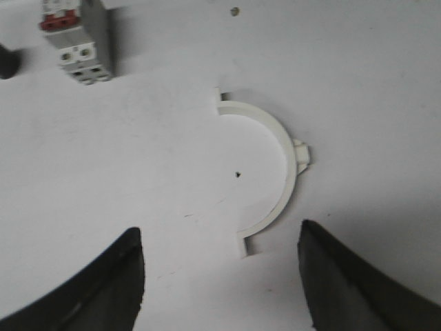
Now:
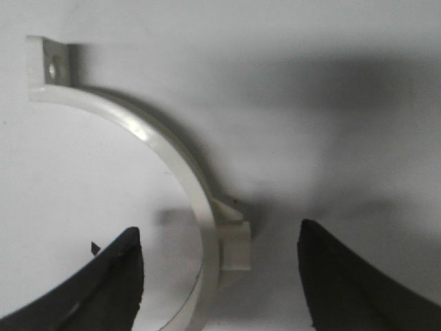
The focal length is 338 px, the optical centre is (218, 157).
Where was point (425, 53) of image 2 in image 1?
[367, 70]
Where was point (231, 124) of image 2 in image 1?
[292, 111]
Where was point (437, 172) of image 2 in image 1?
[389, 116]
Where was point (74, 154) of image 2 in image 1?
[228, 134]
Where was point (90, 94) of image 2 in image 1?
[239, 101]
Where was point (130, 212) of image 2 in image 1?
[254, 154]
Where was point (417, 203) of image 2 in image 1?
[385, 131]
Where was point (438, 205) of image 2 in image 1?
[395, 130]
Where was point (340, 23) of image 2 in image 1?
[327, 66]
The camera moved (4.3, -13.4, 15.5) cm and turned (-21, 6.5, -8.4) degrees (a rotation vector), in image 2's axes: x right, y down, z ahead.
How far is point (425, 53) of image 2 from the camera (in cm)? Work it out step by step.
Same point in image 1: (367, 70)
Lens distortion: small
Corrected for the turn = (367, 70) rotated by (21, -6.5, 8.4) degrees = (365, -49)
Disparity in y = -49 - 53 = -102 px
Pixels from centre = -49 - 157 = -206 px
Depth = (focal length * move down - pixels from centre * move ahead) / disparity = (338 * (-13.4) - (-206) * 15.5) / (-102) = (-4529.2 - (-3193)) / (-102) = -1336.2 / (-102) = 13.1 cm
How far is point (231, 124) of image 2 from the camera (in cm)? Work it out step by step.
Same point in image 1: (292, 111)
Lens distortion: small
Corrected for the turn = (292, 111) rotated by (21, -6.5, 8.4) degrees = (275, -15)
Disparity in y = -15 - 124 = -139 px
Pixels from centre = -15 - 157 = -172 px
Depth = (focal length * move down - pixels from centre * move ahead) / disparity = (338 * (-13.4) - (-172) * 15.5) / (-139) = (-4529.2 - (-2666)) / (-139) = -1863.2 / (-139) = 13.4 cm
